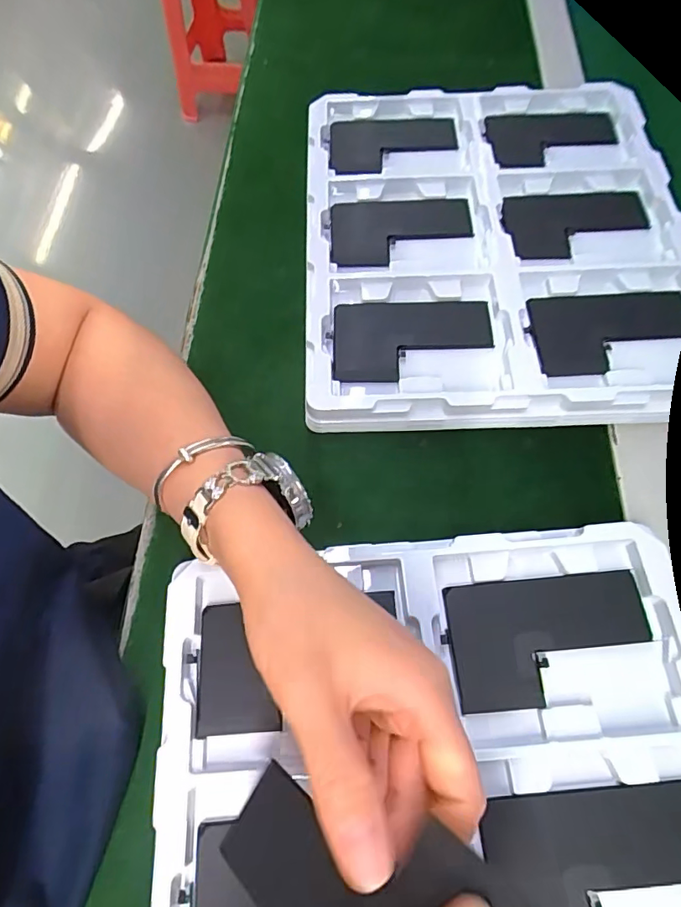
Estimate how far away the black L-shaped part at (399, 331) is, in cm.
34.4
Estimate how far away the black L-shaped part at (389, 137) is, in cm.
42.3
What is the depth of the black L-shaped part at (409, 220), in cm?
38.4
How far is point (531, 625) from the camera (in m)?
0.274
